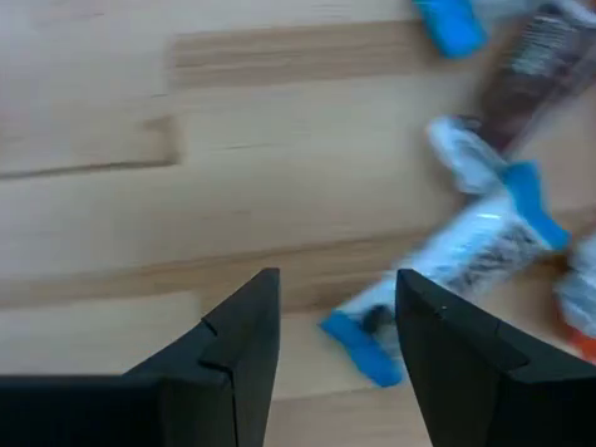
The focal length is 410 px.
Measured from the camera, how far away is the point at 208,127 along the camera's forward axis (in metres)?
0.140

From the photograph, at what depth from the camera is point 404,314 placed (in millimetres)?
94

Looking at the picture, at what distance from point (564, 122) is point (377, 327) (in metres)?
0.101

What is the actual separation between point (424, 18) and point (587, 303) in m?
0.111

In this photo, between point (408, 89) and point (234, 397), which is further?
point (408, 89)

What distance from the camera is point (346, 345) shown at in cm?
13.9

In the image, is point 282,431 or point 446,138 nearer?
point 446,138

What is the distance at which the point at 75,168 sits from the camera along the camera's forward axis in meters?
0.139

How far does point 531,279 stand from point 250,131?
4.61 inches

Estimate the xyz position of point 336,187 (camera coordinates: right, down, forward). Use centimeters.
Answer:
(1.4, -1.3, 14.4)

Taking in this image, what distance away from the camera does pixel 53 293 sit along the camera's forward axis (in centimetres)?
14.2

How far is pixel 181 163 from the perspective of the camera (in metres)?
0.141

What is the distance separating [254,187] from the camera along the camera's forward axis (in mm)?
142

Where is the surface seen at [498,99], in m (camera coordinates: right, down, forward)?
(0.066, -0.040, 0.131)

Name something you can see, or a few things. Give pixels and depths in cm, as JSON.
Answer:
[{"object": "blue-white candy", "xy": [461, 265], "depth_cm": 13.6}]

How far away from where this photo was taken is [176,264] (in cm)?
14.3

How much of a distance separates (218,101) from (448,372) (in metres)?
0.110
